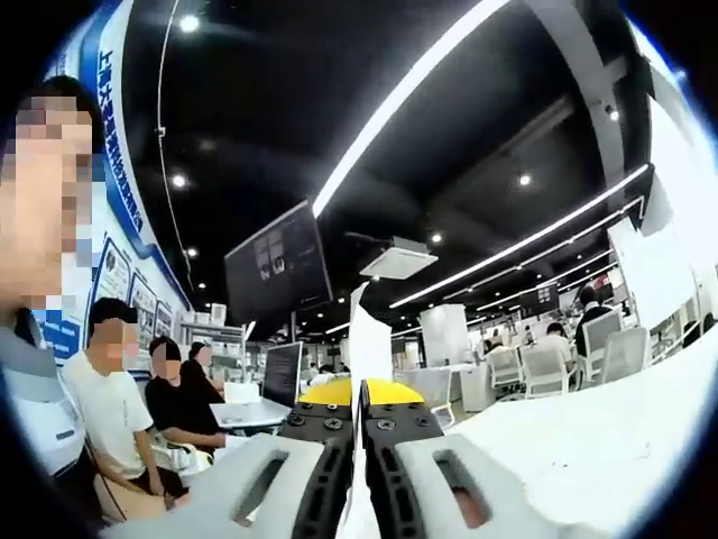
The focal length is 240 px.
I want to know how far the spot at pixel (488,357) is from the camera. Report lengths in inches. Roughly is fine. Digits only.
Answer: 119
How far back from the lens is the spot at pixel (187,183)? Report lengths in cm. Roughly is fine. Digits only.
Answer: 205
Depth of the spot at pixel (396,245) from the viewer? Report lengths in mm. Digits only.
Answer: 3228
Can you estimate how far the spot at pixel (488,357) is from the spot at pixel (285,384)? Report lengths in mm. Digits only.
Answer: 3328
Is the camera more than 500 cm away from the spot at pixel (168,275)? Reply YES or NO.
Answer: NO
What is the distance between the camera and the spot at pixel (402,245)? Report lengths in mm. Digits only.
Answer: 3287
